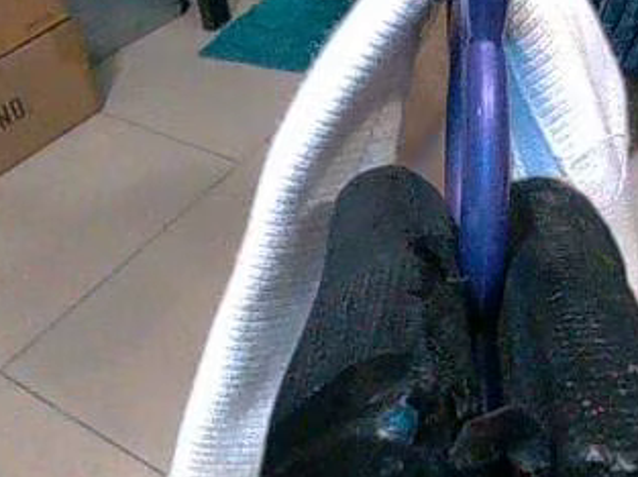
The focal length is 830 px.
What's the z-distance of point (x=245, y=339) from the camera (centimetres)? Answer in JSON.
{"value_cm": 11}

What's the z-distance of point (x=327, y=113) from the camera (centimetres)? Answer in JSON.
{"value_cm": 10}

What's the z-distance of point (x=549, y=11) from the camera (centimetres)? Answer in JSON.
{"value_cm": 12}

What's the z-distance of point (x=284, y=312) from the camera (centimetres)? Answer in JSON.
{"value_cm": 11}

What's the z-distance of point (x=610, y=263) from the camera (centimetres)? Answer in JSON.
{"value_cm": 8}

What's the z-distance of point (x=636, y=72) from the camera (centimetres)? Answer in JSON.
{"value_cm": 51}

